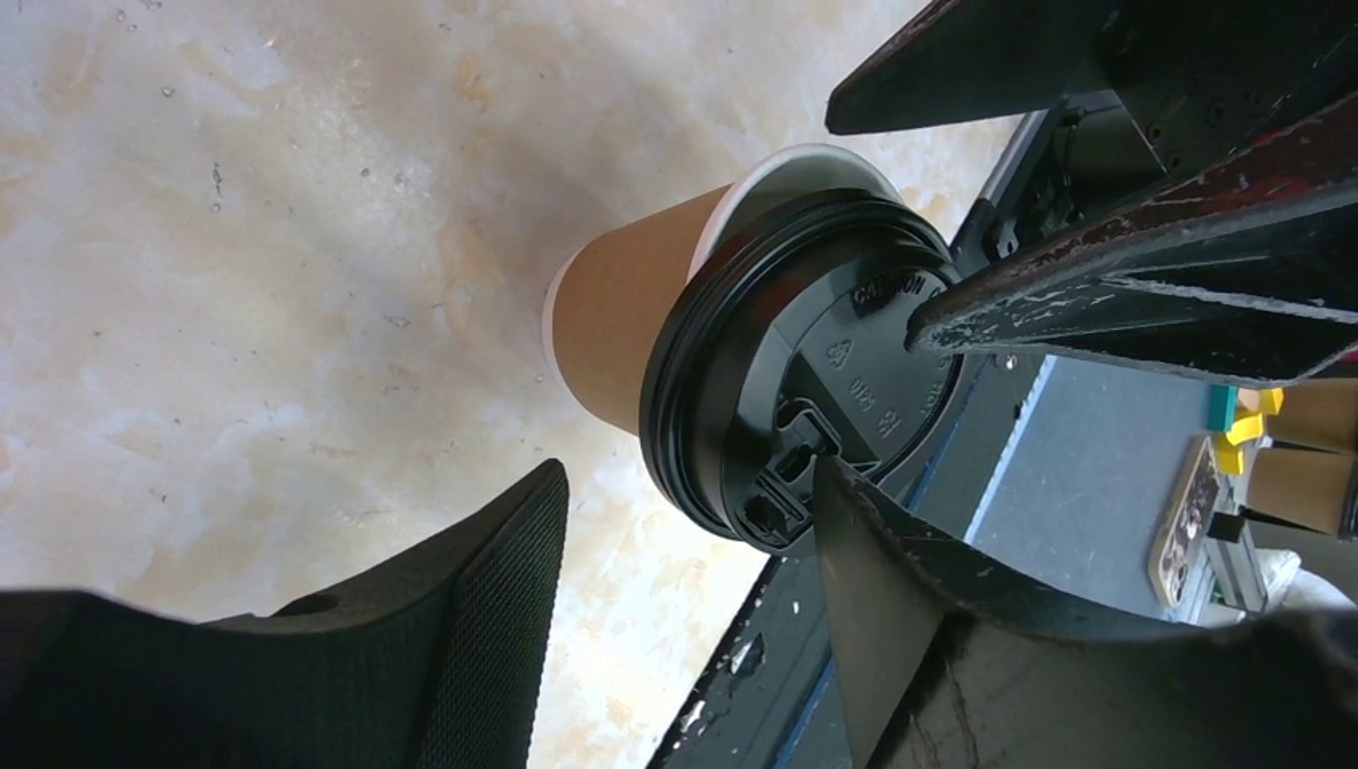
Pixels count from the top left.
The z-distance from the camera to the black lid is 0.139 metres.
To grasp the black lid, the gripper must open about 0.082 metres.
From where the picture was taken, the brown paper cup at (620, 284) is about 0.172 metres away.
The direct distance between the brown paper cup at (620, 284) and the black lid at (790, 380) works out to 0.055 metres.
